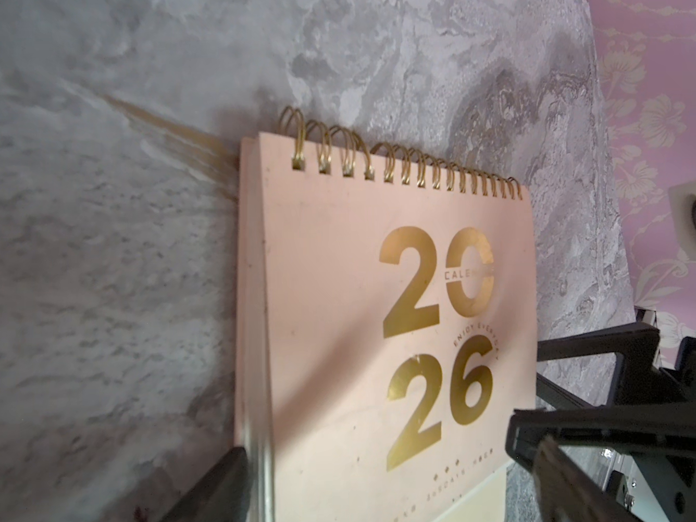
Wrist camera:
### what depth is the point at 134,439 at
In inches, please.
~3.7 in.

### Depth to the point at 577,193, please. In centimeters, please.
~25.5 cm.

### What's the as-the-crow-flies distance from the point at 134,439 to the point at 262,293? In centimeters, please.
~4.5 cm.

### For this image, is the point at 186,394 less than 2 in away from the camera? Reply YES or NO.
NO.

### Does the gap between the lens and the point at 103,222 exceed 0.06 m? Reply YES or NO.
YES.

